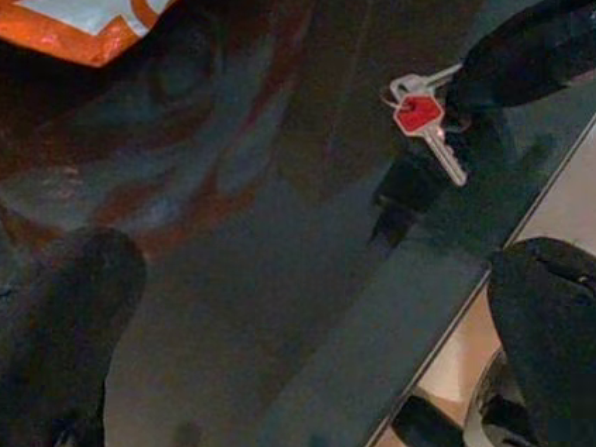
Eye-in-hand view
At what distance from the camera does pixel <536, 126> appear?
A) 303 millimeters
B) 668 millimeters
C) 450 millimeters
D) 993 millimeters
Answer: A
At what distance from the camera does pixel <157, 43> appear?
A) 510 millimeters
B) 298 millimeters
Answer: B
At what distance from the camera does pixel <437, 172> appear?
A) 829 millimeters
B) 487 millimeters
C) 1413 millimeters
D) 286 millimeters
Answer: D
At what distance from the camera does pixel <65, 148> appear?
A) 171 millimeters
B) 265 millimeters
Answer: B
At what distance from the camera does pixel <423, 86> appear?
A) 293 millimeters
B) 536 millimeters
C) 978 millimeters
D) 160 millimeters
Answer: A
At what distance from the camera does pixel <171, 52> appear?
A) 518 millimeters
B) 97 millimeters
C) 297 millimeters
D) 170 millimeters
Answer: C
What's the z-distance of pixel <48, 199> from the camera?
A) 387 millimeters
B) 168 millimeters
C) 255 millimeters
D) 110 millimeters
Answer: C
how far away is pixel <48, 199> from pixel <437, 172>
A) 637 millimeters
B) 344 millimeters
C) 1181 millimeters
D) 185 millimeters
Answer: D
